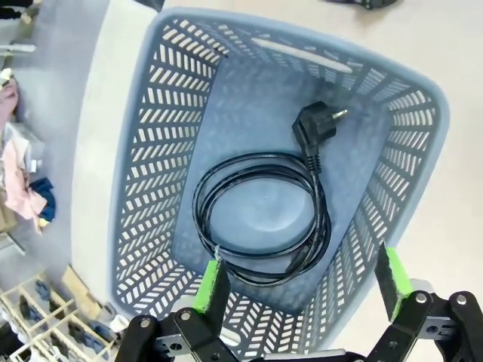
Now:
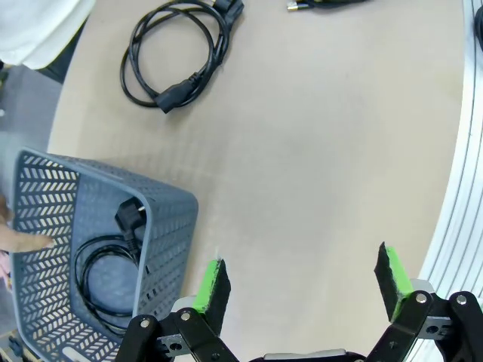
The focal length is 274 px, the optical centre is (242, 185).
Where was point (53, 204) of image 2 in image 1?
[183, 107]
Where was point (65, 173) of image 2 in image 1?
[202, 66]
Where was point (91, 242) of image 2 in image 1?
[229, 163]
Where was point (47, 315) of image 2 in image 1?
[144, 266]
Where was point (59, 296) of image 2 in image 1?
[163, 237]
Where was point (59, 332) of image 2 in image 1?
[162, 288]
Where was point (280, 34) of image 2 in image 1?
out of view
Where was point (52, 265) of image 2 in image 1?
[164, 196]
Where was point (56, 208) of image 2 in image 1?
[185, 114]
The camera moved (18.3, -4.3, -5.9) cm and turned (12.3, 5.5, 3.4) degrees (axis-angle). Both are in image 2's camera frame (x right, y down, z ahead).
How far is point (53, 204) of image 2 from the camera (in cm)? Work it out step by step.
In image 1: (183, 107)
Lens distortion: too large to triangulate
Depth by eye: about 32.8 cm
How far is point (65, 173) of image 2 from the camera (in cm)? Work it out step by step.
In image 1: (202, 66)
Lens distortion: too large to triangulate
Depth by eye: about 33.8 cm
